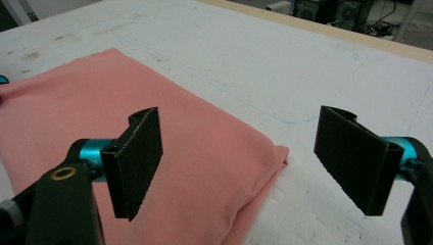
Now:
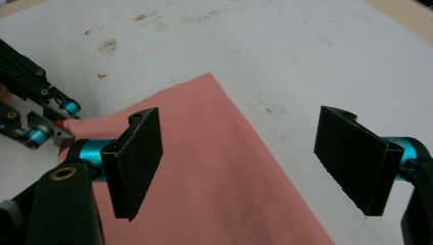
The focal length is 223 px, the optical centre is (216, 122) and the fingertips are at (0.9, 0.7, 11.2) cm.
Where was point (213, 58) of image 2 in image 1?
[118, 45]
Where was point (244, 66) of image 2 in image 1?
[140, 45]
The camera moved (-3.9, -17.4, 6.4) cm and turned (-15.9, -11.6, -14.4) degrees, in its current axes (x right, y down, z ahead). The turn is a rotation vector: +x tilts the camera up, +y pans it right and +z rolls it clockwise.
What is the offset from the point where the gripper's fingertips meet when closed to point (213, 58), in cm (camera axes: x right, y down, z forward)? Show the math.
Match in image 1: (118, 45)
Lens distortion: small
With the camera's turn undone = (118, 45) rotated by (15.9, 11.6, 14.4) degrees = (189, -46)
Parallax in y = -46 - 58 = -104 px
Pixels from centre = -46 - 122 = -168 px
Depth = (focal length * move down - pixels from centre * move ahead) / parallax = (223 * (-17.4) - (-168) * 6.4) / (-104) = (-3880.2 - (-1075.2)) / (-104) = -2805 / (-104) = 27.0 cm
Right of the camera = (x - centre x) * depth / focal length = (213 - 216) * 27.0 / 223 = -0.4 cm
Down from the camera = (y - centre y) * depth / focal length = (58 - 122) * 27.0 / 223 = -7.7 cm
From the fingertips = (right, down, depth) - fingertips = (-0.4, -7.7, 27.0) - (0.9, 0.7, 11.2) = (-1.3, -8.4, 15.8) cm
Between the fingers? no
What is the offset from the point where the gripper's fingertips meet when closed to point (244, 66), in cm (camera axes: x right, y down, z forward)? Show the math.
Match in image 1: (140, 45)
Lens distortion: small
With the camera's turn undone = (140, 45) rotated by (15.9, 11.6, 14.4) degrees = (212, -42)
Parallax in y = -42 - 66 = -108 px
Pixels from centre = -42 - 122 = -164 px
Depth = (focal length * move down - pixels from centre * move ahead) / parallax = (223 * (-17.4) - (-164) * 6.4) / (-108) = (-3880.2 - (-1049.6)) / (-108) = -2830.6 / (-108) = 26.2 cm
Right of the camera = (x - centre x) * depth / focal length = (244 - 216) * 26.2 / 223 = 3.3 cm
Down from the camera = (y - centre y) * depth / focal length = (66 - 122) * 26.2 / 223 = -6.6 cm
From the fingertips = (right, down, depth) - fingertips = (3.3, -6.6, 26.2) - (0.9, 0.7, 11.2) = (2.4, -7.3, 15.0) cm
Between the fingers? no
